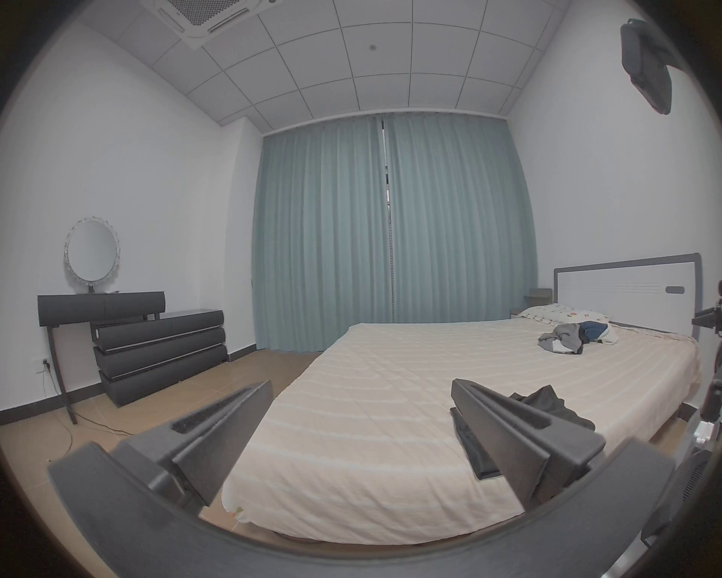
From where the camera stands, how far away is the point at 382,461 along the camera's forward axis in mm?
286

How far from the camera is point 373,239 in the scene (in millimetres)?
1952

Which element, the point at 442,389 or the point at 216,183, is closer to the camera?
the point at 442,389

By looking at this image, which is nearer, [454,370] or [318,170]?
[454,370]

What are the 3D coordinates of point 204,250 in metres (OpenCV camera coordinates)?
(-1.705, -0.427, 1.765)

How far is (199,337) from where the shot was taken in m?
1.434

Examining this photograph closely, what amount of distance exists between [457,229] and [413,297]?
0.842m

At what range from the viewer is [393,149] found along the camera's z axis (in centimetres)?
190.1

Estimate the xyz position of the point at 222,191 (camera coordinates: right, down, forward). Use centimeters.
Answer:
(-151.3, -107.7, 173.6)

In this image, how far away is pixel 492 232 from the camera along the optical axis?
1782mm

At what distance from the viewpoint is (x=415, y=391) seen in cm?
54.0

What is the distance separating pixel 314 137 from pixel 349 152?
559 mm

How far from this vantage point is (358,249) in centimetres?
197.5

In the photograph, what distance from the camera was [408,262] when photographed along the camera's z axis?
6.274 feet

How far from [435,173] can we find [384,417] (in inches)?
88.80

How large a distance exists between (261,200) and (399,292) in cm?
200.5

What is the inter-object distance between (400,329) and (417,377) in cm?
80.8

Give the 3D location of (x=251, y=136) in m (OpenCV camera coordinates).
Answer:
(-1.402, -1.975, 1.916)

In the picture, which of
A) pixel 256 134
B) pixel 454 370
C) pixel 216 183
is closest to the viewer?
pixel 454 370

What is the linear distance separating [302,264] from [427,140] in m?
2.036

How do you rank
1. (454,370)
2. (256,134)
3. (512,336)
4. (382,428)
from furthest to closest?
(256,134)
(512,336)
(454,370)
(382,428)

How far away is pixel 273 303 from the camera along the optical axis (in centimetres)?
212.8
